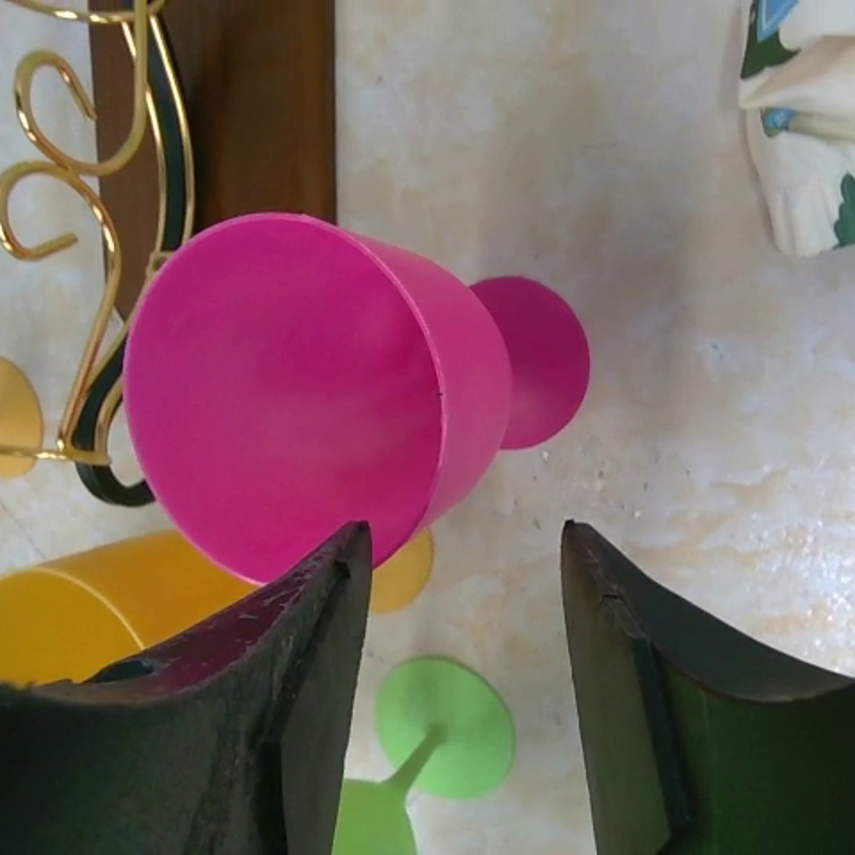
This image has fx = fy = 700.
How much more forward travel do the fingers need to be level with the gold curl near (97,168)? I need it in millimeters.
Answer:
134 millimetres
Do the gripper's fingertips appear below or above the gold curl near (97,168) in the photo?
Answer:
Below
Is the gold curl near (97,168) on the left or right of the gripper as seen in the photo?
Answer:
Left
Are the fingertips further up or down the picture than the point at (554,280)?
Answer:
Down
